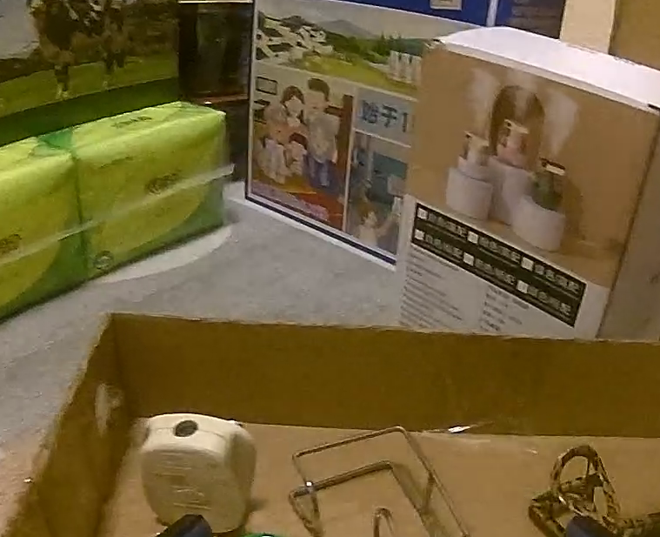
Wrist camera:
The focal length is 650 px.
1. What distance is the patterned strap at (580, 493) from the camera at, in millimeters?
About 259 mm from the camera.
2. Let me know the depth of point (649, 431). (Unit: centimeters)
31 cm from the camera.
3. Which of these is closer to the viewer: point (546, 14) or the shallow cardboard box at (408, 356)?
That's the shallow cardboard box at (408, 356).
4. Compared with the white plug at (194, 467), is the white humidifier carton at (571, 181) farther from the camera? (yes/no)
yes
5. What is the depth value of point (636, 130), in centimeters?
It's about 25 cm away.
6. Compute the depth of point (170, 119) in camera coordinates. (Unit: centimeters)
Roughly 46 cm from the viewpoint.
